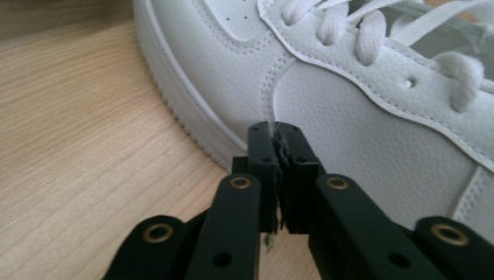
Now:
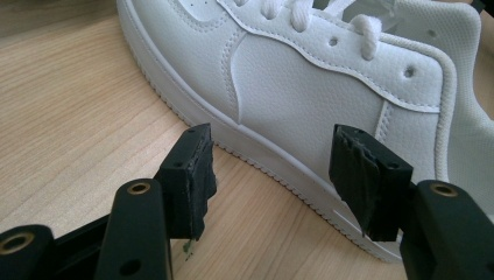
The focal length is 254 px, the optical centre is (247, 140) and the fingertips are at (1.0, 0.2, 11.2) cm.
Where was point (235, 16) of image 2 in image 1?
[283, 38]
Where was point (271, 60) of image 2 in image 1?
[324, 96]
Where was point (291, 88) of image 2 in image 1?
[346, 131]
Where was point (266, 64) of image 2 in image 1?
[317, 100]
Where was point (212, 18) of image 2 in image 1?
[253, 37]
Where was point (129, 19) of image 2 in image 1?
[149, 28]
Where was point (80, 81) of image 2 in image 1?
[86, 97]
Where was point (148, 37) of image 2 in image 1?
[170, 53]
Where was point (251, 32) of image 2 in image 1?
[301, 59]
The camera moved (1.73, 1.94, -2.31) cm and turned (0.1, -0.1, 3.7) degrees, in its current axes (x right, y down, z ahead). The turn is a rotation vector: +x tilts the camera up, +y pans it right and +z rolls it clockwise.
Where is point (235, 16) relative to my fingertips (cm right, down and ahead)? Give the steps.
In image 1: (283, 38)
Lens distortion: small
Without the rotation = (283, 38) rotated by (-0.1, 0.1, -3.7) degrees = (277, 36)
Parallax in x = 277 - 235 = 42 px
Pixels from centre = 277 - 247 = 30 px
Depth = (focal length * move right - pixels from centre * move ahead) / parallax = (254 * 1.73 - 30 * (-2.31)) / 42 = (439.42 - (-69.3)) / 42 = 508.72 / 42 = 12.1 cm
Right of the camera = (x - centre x) * depth / focal length = (235 - 247) * 12.1 / 254 = -0.6 cm
Down from the camera = (y - centre y) * depth / focal length = (16 - 140) * 12.1 / 254 = -5.9 cm
From the fingertips = (right, down, depth) - fingertips = (-0.6, -5.9, 12.1) - (1.0, 0.2, 11.2) = (-1.6, -6.1, 0.9) cm
Between the fingers? no
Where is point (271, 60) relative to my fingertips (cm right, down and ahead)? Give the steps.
In image 1: (324, 96)
Lens distortion: small
Without the rotation = (324, 96) rotated by (-0.1, 0.1, -3.7) degrees = (321, 92)
Parallax in x = 321 - 271 = 50 px
Pixels from centre = 321 - 247 = 74 px
Depth = (focal length * move right - pixels from centre * move ahead) / parallax = (254 * 1.73 - 74 * (-2.31)) / 50 = (439.42 - (-170.94)) / 50 = 610.36 / 50 = 12.2 cm
Right of the camera = (x - centre x) * depth / focal length = (271 - 247) * 12.2 / 254 = 1.2 cm
Down from the camera = (y - centre y) * depth / focal length = (60 - 140) * 12.2 / 254 = -3.8 cm
From the fingertips = (right, down, depth) - fingertips = (1.2, -3.8, 12.2) - (1.0, 0.2, 11.2) = (0.2, -4.0, 1.0) cm
Between the fingers? no
